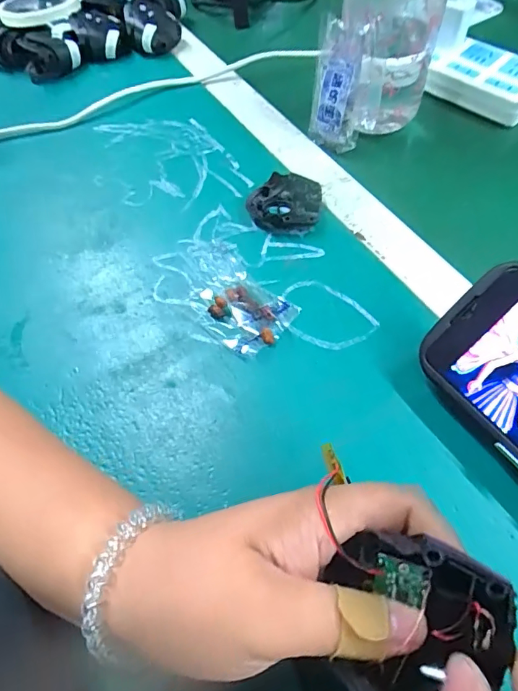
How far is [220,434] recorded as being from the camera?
28.8 cm

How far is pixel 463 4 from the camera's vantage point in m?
0.419

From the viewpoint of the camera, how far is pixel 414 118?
1.445ft

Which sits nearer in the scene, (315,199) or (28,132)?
(315,199)

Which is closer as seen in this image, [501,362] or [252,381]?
[501,362]

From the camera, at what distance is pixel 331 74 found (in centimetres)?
39.1

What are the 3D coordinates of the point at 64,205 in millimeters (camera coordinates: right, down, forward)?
(-174, -125, 407)

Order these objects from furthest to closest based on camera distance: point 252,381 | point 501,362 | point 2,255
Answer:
point 2,255
point 252,381
point 501,362

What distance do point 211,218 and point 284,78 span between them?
0.236 metres

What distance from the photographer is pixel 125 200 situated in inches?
15.69

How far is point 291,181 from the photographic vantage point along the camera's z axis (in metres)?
0.381

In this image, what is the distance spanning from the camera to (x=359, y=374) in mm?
304

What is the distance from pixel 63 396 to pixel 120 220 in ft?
0.531

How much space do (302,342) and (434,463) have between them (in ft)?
0.365

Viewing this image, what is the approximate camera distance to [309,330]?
0.319 metres

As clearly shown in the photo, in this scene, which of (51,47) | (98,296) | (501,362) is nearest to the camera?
(501,362)

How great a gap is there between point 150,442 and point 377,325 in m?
0.170

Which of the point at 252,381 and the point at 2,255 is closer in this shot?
the point at 252,381

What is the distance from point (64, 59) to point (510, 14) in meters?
0.534

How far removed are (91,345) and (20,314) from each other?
0.068 meters

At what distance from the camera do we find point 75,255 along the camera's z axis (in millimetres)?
373

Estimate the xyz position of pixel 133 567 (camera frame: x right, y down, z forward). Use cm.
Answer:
(-4.6, 8.1, 17.0)

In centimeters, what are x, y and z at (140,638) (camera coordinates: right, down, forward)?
(-4.0, 10.0, 15.9)
